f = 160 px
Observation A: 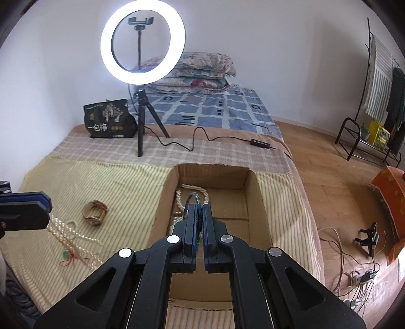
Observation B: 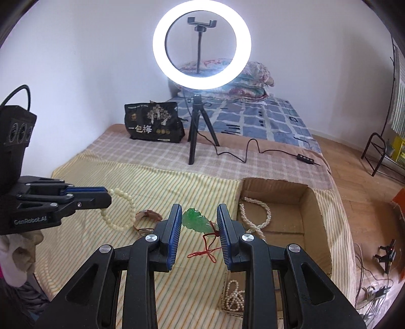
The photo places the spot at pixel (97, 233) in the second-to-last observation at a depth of 25.1 cm.
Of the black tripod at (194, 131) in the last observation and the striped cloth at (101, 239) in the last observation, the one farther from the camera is the black tripod.
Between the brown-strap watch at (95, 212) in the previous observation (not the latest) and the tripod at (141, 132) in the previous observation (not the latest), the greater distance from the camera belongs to the tripod.
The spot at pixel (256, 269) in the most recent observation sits 5.3 cm from the camera.
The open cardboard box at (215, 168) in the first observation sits 32.3 cm from the camera.
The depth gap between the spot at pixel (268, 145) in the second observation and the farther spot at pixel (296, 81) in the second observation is 59.8 cm.
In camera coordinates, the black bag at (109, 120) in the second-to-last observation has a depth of 49.7 cm.
